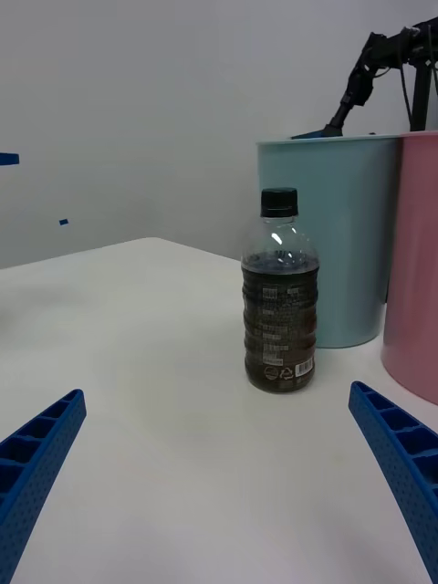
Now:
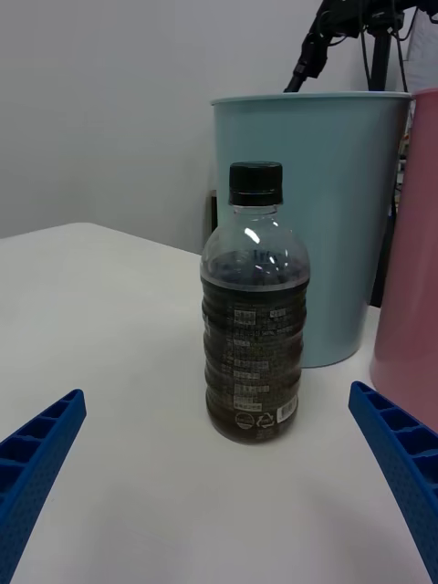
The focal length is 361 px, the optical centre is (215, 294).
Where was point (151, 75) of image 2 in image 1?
[215, 108]
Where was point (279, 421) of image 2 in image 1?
[297, 375]
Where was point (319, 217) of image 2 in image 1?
[334, 227]
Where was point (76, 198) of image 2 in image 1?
[146, 218]
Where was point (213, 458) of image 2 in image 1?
[247, 399]
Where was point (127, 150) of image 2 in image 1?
[192, 174]
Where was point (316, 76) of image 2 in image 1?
[362, 104]
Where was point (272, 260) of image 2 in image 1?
[290, 255]
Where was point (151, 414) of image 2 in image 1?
[204, 372]
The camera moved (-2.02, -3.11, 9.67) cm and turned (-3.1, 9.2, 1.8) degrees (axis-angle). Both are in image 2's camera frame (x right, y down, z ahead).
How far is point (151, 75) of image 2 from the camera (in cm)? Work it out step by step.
In image 1: (215, 108)
Lens distortion: small
With the camera's turn undone = (215, 108) rotated by (3.1, -9.2, -1.8) degrees = (149, 81)
Shift in y = 81 − 75 = 6 px, too small to triangulate
Depth ≈ 143.7 cm
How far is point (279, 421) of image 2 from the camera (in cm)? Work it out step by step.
In image 1: (297, 375)
Lens distortion: small
With the camera's turn undone = (297, 375) rotated by (3.1, -9.2, -1.8) degrees = (239, 351)
Shift in y = 351 − 421 = -70 px
Pixels from centre = 351 − 294 = 57 px
Depth = (focal length × move down − pixels from centre × move ahead) ÷ shift = (361 × (-3.11) − 57 × 9.67) ÷ (-70) = (-1122.71 − 551.19) ÷ (-70) = -1673.9 ÷ (-70) = 23.9 cm
